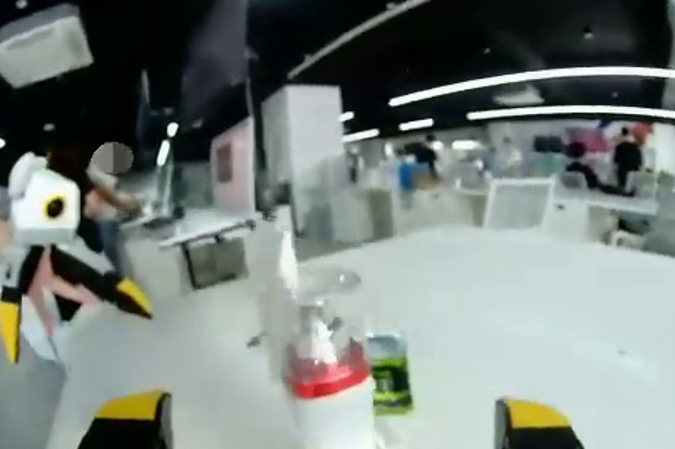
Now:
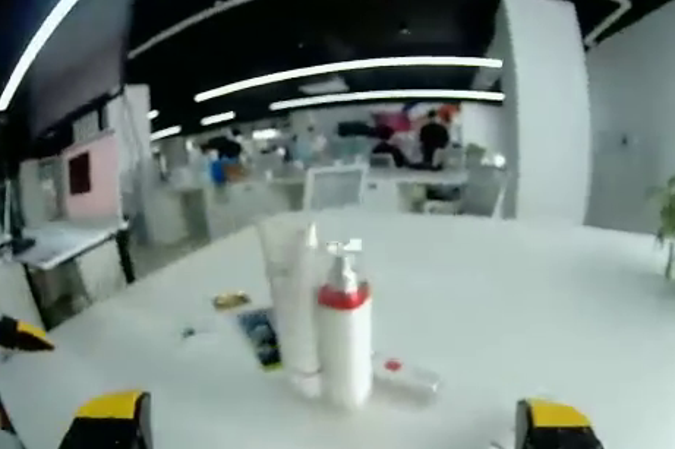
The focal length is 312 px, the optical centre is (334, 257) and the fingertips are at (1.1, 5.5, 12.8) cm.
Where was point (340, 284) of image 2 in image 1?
[309, 354]
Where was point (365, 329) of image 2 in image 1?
[356, 425]
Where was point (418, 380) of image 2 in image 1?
out of view
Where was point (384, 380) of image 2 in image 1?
out of view
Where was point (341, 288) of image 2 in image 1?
[308, 362]
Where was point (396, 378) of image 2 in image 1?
out of view
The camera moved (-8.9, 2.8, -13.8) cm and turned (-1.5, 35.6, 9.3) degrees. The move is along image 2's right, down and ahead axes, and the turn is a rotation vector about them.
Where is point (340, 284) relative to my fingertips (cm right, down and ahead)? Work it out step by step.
Match in image 1: (309, 354)
Lens distortion: small
Corrected for the turn = (309, 354) rotated by (1.5, -35.6, -9.3) degrees = (97, 393)
Shift in x = 97 - 340 = -243 px
Pixels from centre = 97 - 334 = -237 px
Depth = (focal length · move right - pixels from centre · move ahead) / shift = (312 · (-8.9) - (-237) · (-13.8)) / (-243) = (-2776.8 - 3270.6) / (-243) = -6047.4 / (-243) = 24.9 cm
Right of the camera = (x - centre x) · depth / focal length = (340 - 334) · 24.9 / 312 = 0.5 cm
Down from the camera = (y - centre y) · depth / focal length = (284 - 257) · 24.9 / 312 = 2.2 cm
From the fingertips = (right, down, depth) - fingertips = (0.5, 2.2, 24.9) - (1.1, 5.5, 12.8) = (-0.6, -3.3, 12.1) cm
Would the fingertips close on that exact spot? no
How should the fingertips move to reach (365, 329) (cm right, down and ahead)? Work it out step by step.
Match in image 1: (356, 425)
Lens distortion: noticeable, but triangulation still works here
Corrected for the turn = (356, 425) rotated by (1.5, -35.6, -9.3) degrees = (178, 447)
Shift in x = 178 - 365 = -187 px
Pixels from centre = 178 - 334 = -156 px
Depth = (focal length · move right - pixels from centre · move ahead) / shift = (312 · (-8.9) - (-156) · (-13.8)) / (-187) = (-2776.8 - 2152.8) / (-187) = -4929.6 / (-187) = 26.4 cm
Right of the camera = (x - centre x) · depth / focal length = (365 - 334) · 26.4 / 312 = 2.6 cm
Down from the camera = (y - centre y) · depth / focal length = (329 - 257) · 26.4 / 312 = 6.1 cm
From the fingertips = (right, down, depth) - fingertips = (2.6, 6.1, 26.4) - (1.1, 5.5, 12.8) = (1.5, 0.6, 13.6) cm
Would the fingertips close on that exact spot? no
